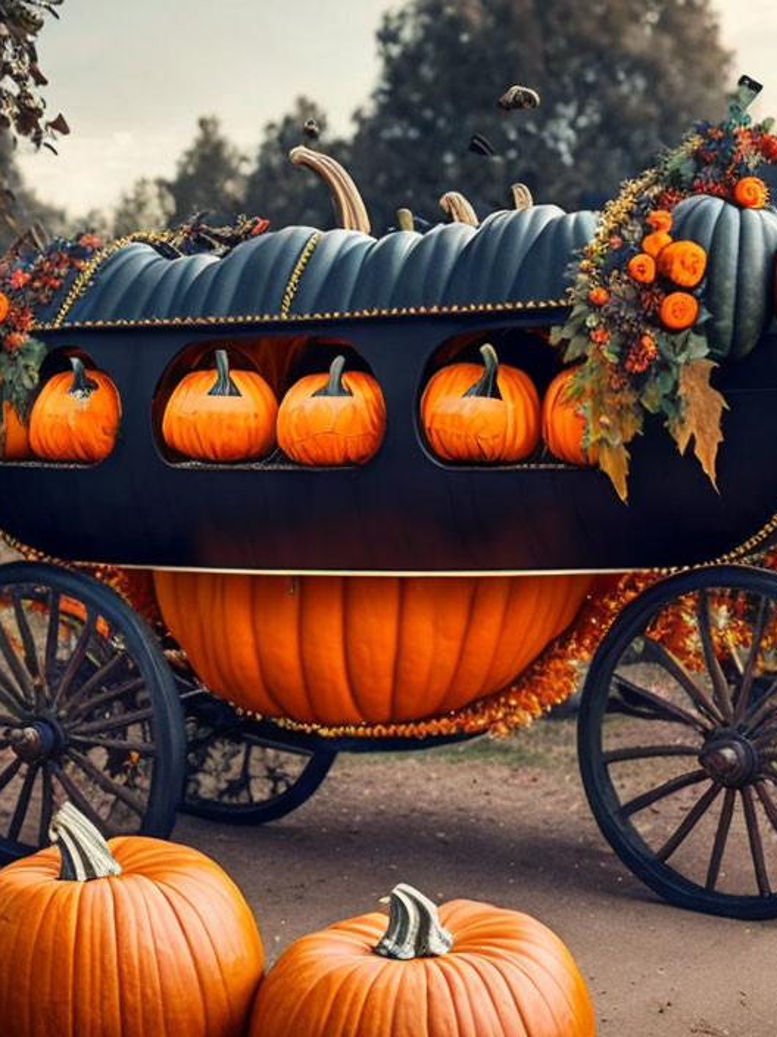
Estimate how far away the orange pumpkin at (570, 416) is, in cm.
496.1
